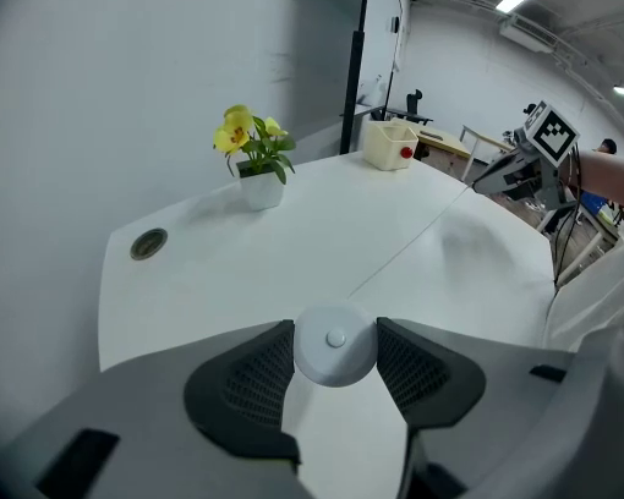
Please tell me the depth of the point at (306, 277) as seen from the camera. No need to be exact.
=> 0.22 m or so.
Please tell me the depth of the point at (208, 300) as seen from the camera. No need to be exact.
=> 0.20 m or so.
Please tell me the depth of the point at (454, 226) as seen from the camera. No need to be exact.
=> 0.29 m or so.
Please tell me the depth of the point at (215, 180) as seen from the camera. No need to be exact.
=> 0.56 m or so.
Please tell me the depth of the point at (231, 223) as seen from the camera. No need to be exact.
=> 0.28 m or so.
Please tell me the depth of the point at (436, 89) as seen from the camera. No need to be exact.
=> 2.39 m or so.
